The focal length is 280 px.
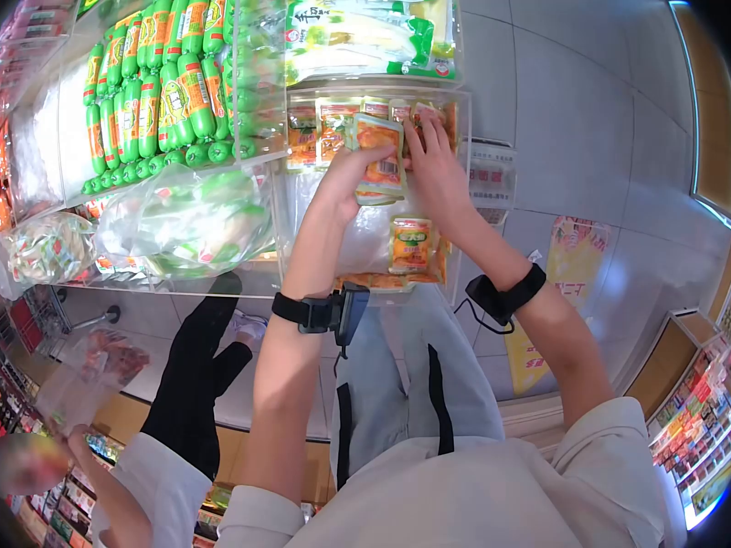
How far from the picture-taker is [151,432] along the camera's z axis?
0.484 meters

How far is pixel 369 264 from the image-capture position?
0.458m

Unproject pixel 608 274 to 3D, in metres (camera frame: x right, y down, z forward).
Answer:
(1.511, 0.000, 1.250)

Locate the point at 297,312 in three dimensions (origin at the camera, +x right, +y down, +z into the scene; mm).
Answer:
(-66, 38, 267)

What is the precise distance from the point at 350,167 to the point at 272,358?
212 mm

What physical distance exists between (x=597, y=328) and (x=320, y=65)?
6.885ft

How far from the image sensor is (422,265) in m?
0.458

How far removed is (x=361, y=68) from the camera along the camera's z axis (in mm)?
266

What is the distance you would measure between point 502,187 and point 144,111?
1.040 m

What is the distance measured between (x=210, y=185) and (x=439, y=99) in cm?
32.6

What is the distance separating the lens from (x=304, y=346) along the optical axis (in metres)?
0.266

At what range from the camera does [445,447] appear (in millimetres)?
342

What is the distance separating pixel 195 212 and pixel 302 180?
16.8 cm

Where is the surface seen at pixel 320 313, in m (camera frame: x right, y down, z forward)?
(-0.044, 0.039, 0.273)

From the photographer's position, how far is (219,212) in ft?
0.938

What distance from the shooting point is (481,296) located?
317mm

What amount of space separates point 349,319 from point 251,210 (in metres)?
0.177

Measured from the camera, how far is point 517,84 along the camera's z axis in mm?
815
